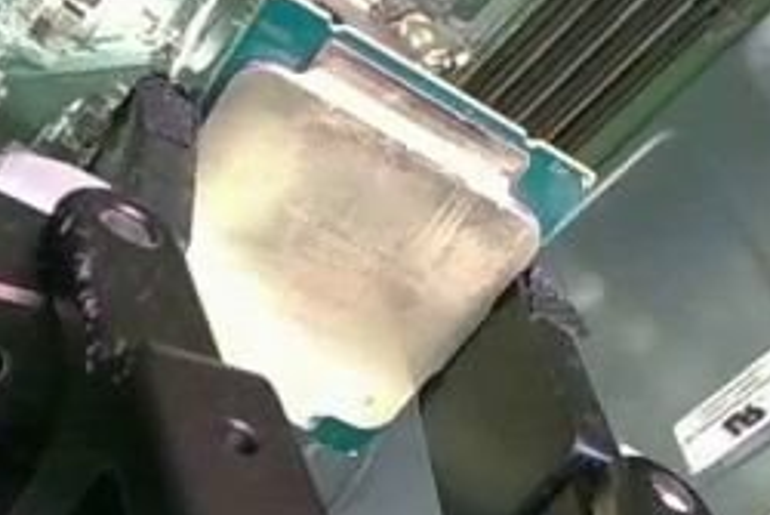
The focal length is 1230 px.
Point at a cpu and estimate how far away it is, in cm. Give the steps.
Location: (349, 263)
Edges: (194, 148), (479, 319)
Size in the image = √((479 − 194)² + (319 − 148)²) = 332 px
Actual size ≈ 4.1 cm
Depth = focal length × actual size ÷ size in the image = 1230 × 4.1 ÷ 332 = 15.2 cm
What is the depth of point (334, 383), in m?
0.157
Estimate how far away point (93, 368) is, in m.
0.095
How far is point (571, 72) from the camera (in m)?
0.324
